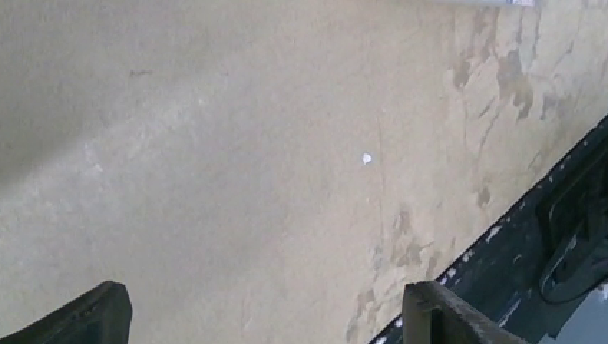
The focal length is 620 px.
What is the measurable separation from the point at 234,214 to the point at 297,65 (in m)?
0.068

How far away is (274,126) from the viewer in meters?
0.260

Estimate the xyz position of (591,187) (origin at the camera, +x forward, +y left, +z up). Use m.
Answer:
(0.430, -0.202, -0.011)

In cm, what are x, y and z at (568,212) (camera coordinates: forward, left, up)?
(42.0, -18.2, -2.8)

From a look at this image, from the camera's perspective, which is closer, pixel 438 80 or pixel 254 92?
pixel 254 92

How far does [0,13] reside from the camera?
18.6cm

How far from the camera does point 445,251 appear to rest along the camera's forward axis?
14.01 inches

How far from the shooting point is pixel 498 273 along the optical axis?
1.278 feet

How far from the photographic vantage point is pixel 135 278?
9.11 inches

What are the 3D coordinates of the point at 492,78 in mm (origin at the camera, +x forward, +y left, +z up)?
(355, -108, 54)

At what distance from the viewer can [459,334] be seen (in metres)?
0.109

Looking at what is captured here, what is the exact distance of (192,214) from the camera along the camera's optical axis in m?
0.243

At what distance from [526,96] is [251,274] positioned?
0.710 feet

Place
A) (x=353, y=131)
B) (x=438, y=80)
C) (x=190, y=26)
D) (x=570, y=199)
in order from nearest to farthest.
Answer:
(x=190, y=26) < (x=353, y=131) < (x=438, y=80) < (x=570, y=199)

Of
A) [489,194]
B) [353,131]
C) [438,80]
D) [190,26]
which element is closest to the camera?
[190,26]

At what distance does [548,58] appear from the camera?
389mm

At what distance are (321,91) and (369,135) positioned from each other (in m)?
0.038

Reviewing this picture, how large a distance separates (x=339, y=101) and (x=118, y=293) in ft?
0.544

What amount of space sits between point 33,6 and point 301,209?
0.138 m

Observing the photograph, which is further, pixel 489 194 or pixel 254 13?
pixel 489 194

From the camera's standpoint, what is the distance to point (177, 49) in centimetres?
22.5

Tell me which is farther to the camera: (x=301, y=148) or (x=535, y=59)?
(x=535, y=59)

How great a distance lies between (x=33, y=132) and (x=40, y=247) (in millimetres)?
39
